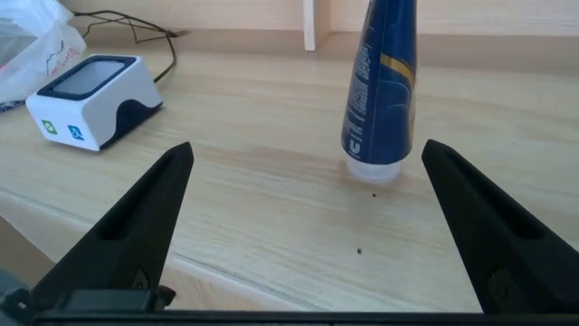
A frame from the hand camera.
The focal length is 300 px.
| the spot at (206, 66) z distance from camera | 50.3 centimetres. |
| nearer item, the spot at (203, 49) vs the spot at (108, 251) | The spot at (108, 251). |
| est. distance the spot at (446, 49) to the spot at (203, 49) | 42.0 centimetres. |
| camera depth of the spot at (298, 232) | 23.6 centimetres. |
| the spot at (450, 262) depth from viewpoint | 20.5 centimetres. |
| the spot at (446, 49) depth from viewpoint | 43.4 centimetres. |
